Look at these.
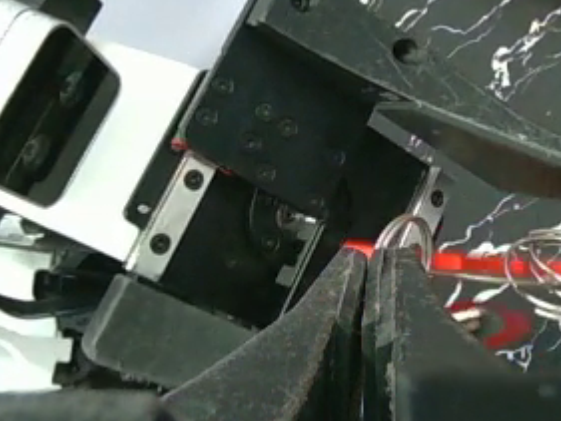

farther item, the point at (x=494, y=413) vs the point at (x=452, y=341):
The point at (x=452, y=341).
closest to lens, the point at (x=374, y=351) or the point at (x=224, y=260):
The point at (x=374, y=351).
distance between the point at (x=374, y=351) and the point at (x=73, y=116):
15 cm.
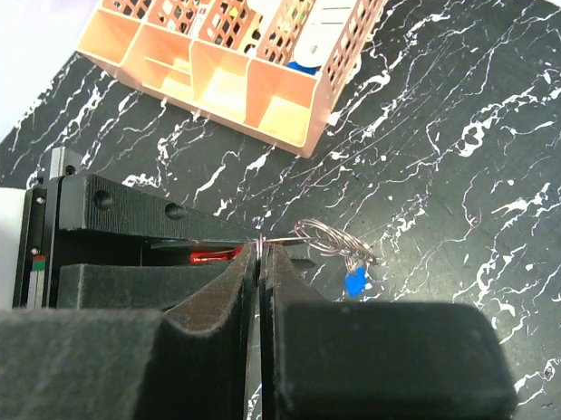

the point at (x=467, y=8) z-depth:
43 cm.
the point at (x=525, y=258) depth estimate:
37 cm.
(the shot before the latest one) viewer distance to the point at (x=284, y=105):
23 cm.
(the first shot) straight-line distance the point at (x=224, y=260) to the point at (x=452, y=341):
15 cm.
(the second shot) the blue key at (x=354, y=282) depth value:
40 cm.
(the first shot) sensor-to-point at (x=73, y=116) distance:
22 cm.
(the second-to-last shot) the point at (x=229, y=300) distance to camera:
23 cm.
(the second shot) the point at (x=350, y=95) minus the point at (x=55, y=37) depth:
-12 cm.
